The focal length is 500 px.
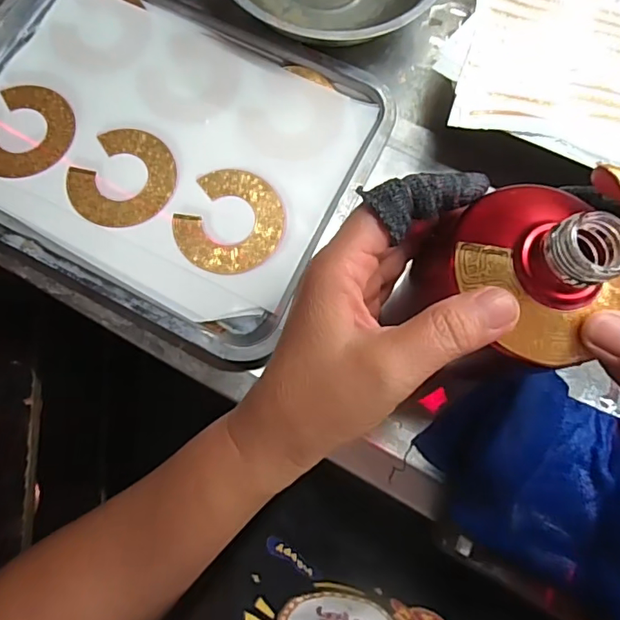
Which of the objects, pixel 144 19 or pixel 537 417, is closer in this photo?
pixel 537 417

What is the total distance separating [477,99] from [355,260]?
0.714 ft

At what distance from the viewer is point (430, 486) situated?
0.36m

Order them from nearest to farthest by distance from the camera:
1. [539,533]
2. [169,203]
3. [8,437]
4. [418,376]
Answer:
[418,376] → [539,533] → [169,203] → [8,437]

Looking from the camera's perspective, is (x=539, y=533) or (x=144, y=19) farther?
(x=144, y=19)

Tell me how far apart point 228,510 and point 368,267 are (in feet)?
0.41

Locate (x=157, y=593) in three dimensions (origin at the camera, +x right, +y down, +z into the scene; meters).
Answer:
(-0.073, 0.129, 0.257)

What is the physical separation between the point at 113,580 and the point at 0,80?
0.39 meters

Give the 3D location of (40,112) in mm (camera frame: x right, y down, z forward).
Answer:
(-226, -167, 387)

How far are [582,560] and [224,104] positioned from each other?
39.8 cm

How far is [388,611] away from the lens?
11.99 inches

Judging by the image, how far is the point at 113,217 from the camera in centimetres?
37.6

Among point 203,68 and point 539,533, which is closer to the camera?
point 539,533

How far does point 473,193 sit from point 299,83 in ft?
0.80

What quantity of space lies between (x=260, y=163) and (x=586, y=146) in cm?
24.0

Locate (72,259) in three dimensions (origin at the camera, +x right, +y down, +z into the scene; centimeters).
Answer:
(-17.3, -4.0, 35.3)

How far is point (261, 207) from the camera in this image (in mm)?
384

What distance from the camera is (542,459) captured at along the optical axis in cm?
33.9

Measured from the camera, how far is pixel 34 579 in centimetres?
25.8

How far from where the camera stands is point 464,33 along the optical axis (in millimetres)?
360

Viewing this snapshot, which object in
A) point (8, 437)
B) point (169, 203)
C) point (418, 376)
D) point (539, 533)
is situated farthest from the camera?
point (8, 437)

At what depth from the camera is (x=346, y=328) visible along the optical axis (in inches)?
8.27

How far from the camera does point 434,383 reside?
370mm
